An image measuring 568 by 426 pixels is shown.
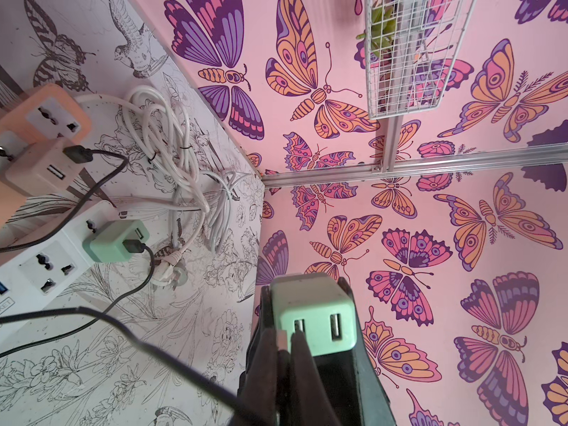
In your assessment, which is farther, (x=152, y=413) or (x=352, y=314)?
(x=152, y=413)

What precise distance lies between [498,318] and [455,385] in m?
0.176

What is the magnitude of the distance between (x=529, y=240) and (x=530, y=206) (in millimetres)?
89

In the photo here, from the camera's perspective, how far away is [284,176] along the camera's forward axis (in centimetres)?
83.1

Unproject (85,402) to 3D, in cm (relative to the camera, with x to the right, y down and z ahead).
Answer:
(-22.3, 19.9, 27.2)

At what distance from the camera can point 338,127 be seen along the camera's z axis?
0.621 metres

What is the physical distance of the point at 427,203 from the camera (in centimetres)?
69.2

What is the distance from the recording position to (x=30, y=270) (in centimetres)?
20.7

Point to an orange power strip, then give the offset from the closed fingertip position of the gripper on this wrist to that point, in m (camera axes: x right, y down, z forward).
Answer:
(10, 148), offset (-0.227, -0.099, 0.101)

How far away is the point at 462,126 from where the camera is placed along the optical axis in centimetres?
58.7

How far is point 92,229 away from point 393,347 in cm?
66.1

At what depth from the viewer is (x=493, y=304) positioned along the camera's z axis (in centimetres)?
57.1

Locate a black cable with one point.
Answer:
[169, 363]

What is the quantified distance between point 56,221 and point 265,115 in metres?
0.460

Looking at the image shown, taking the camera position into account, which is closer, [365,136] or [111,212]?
[111,212]

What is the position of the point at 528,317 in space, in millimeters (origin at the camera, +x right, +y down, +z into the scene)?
(557, 223, 545)

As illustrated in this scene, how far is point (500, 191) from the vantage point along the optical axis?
647 mm

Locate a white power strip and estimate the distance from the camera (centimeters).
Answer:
[28,265], 20.6 centimeters

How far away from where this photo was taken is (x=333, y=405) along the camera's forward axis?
0.475 feet
